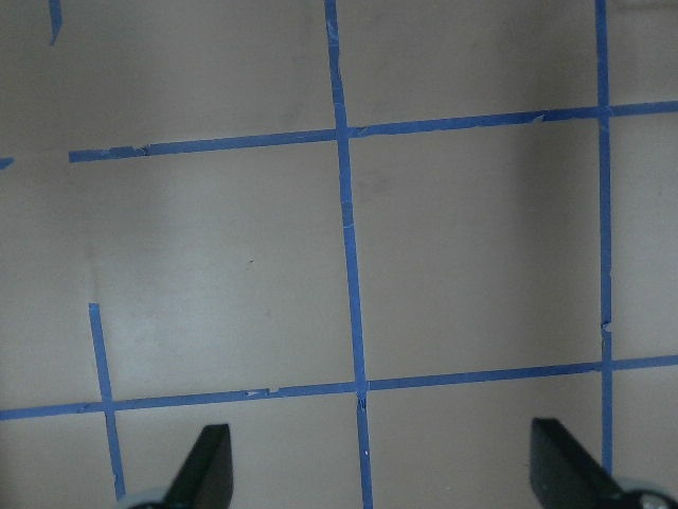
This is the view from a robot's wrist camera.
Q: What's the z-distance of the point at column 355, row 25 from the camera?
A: 17.2 inches
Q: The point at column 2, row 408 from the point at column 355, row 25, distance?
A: 19.6 inches
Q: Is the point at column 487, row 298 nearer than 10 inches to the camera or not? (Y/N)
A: N
